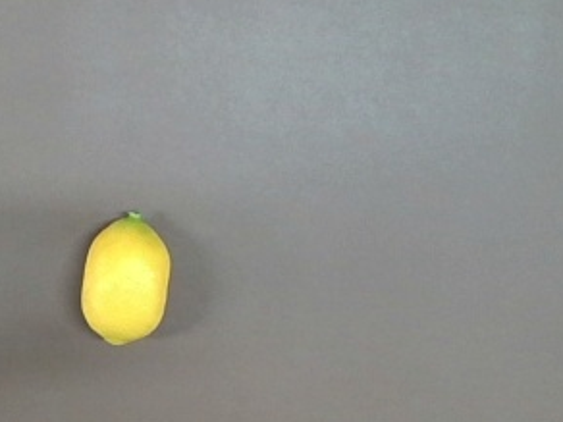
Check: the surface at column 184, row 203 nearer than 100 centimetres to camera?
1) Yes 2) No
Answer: 1
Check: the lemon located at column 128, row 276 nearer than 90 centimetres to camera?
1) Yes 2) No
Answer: 1
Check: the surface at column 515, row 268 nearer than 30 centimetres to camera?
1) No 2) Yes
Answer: 1
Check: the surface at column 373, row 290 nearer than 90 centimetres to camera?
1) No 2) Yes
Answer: 2
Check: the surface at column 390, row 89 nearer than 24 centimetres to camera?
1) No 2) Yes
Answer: 1
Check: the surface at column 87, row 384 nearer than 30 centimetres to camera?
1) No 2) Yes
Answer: 1
